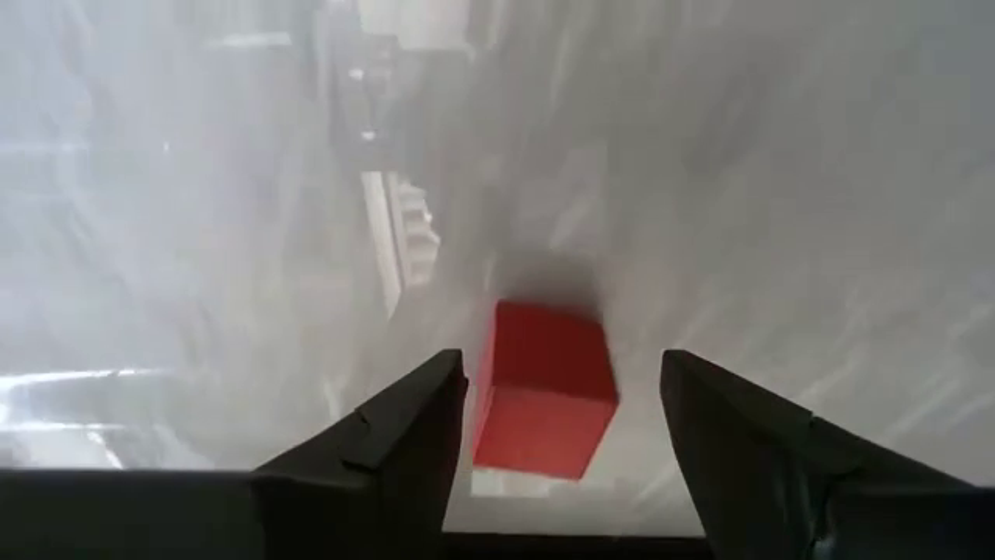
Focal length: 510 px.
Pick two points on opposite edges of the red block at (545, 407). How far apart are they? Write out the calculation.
Actual size ~ 4.1 cm
Opposite edges: (536, 472), (559, 312)
Size in the image = sqrt((559 - 536)**2 + (472 - 312)**2) = 162 px
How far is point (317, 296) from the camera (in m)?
0.14
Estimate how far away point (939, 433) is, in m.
0.17
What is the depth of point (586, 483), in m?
0.18
